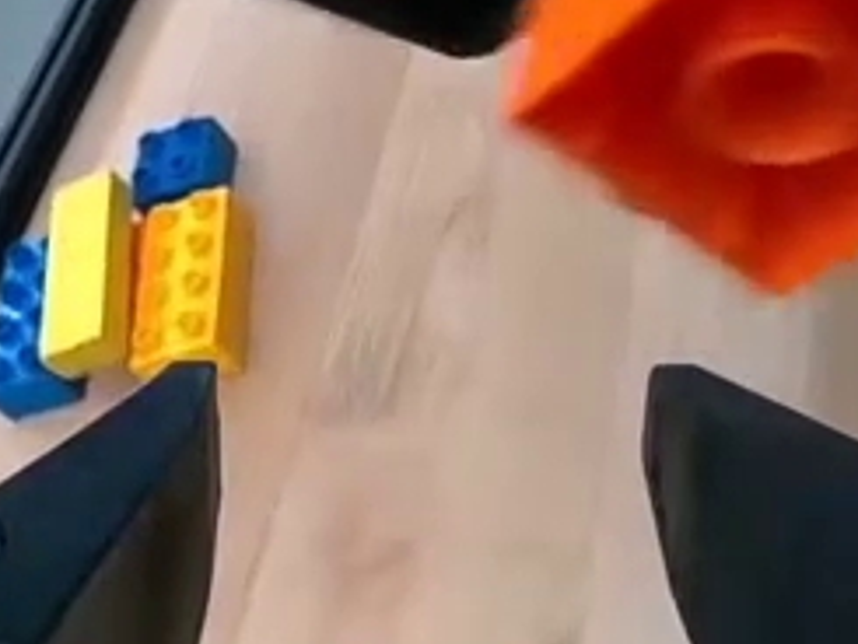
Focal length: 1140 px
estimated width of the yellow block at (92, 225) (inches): 1
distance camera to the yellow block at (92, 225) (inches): 15
